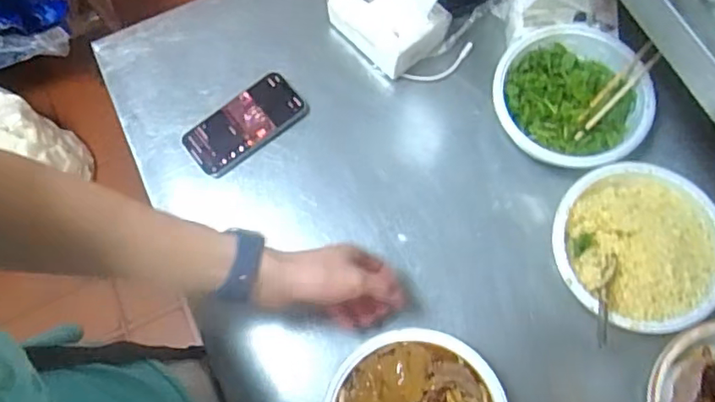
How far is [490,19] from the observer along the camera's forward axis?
0.70 metres

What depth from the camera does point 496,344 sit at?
0.61 m

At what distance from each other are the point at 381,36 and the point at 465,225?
0.24 metres

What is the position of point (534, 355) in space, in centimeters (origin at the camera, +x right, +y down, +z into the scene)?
(18.8, 16.5, 60.4)

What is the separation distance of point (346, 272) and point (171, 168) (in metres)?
0.31

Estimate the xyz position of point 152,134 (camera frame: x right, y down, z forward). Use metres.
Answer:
(-0.248, -0.080, 0.689)

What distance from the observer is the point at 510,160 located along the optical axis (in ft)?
2.13

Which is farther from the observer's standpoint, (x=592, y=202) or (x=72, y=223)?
(x=592, y=202)

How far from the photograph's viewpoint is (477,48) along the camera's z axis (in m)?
0.70

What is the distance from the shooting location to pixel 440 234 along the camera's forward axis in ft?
2.09

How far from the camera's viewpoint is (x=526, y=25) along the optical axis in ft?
2.17

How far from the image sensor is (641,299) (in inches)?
22.66

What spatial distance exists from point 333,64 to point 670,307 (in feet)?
1.51

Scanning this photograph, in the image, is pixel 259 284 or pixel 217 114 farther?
pixel 217 114

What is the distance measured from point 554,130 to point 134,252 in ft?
1.53

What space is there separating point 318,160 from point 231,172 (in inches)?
3.98

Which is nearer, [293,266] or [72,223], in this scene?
[72,223]

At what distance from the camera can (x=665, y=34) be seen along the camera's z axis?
18.60 inches

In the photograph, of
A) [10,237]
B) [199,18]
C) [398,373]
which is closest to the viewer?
[10,237]

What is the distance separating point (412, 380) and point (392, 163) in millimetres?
249

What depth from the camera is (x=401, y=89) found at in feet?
2.30

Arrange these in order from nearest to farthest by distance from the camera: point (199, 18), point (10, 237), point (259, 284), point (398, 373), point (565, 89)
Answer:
point (10, 237), point (259, 284), point (398, 373), point (565, 89), point (199, 18)

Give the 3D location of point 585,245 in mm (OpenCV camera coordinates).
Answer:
(240, 47, 601)
